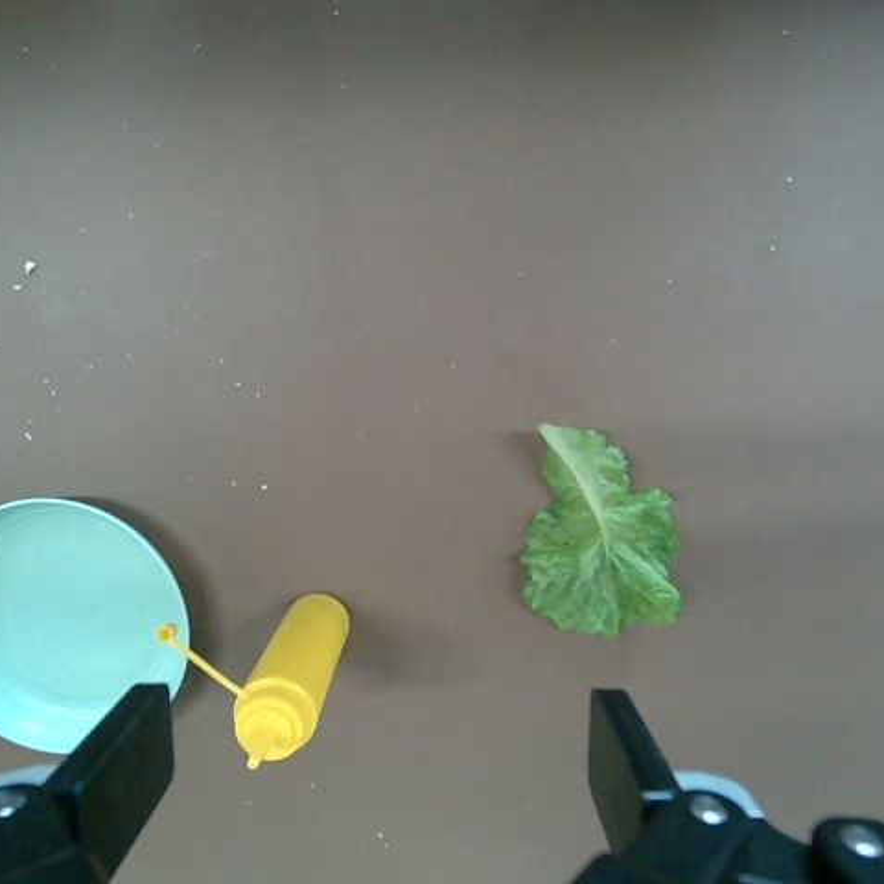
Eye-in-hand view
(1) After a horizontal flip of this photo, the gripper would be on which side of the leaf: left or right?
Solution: right
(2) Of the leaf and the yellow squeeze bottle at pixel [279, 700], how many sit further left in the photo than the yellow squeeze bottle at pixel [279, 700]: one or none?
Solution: none
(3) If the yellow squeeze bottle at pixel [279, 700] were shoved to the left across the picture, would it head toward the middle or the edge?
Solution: the edge
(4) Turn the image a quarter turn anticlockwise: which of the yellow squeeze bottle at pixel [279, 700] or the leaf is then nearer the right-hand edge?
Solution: the yellow squeeze bottle
